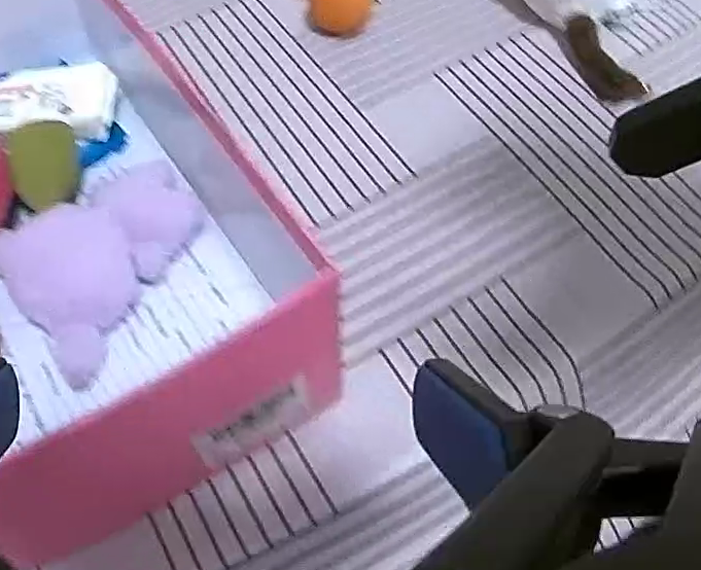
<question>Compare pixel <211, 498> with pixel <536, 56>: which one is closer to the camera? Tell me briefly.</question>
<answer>Between pixel <211, 498> and pixel <536, 56>, the lens is nearest to pixel <211, 498>.</answer>
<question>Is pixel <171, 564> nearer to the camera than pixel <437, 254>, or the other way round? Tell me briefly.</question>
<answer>Looking at pixel <437, 254> and pixel <171, 564>, the camera sits closer to pixel <171, 564>.</answer>
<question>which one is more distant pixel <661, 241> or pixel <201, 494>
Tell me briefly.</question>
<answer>Comparing pixel <661, 241> with pixel <201, 494>, the object at greater depth is pixel <661, 241>.</answer>
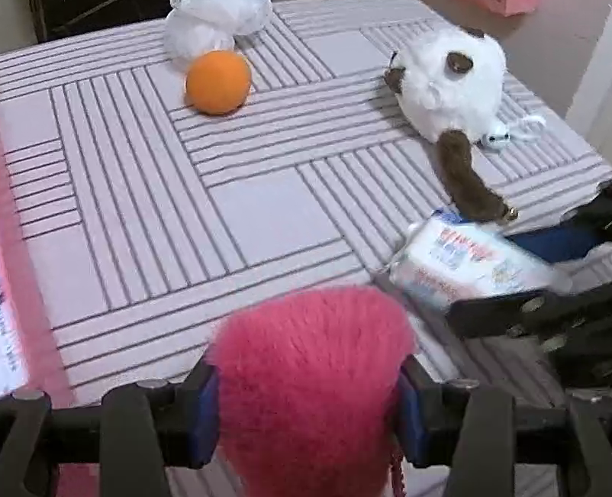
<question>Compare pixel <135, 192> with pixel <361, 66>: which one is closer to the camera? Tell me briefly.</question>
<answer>Between pixel <135, 192> and pixel <361, 66>, the lens is nearest to pixel <135, 192>.</answer>
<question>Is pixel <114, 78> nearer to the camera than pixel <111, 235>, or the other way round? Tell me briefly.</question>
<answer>Looking at pixel <111, 235> and pixel <114, 78>, the camera sits closer to pixel <111, 235>.</answer>
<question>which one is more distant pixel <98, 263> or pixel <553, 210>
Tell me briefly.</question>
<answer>Comparing pixel <98, 263> with pixel <553, 210>, the object at greater depth is pixel <553, 210>.</answer>
